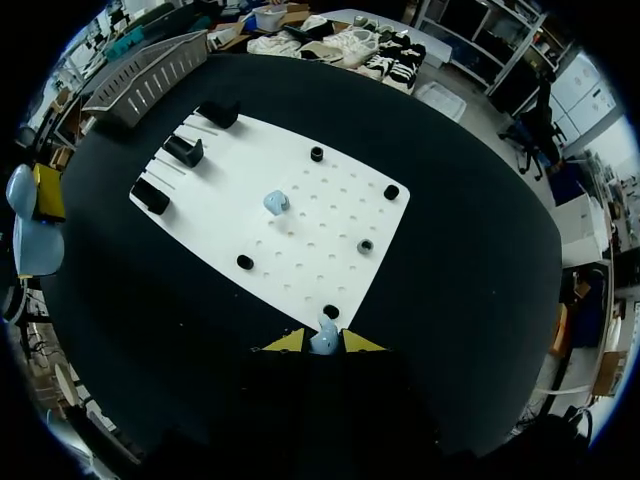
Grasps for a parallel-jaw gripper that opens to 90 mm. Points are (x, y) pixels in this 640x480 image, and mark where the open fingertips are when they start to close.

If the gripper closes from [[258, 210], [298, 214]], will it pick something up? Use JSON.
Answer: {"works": true}

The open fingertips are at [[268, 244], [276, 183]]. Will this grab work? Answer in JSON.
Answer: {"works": true}

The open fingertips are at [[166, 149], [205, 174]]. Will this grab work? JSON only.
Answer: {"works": true}

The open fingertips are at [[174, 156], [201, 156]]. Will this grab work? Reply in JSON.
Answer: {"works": false, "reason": "too_narrow"}

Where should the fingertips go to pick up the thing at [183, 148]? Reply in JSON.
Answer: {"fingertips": [[179, 179], [207, 139]]}

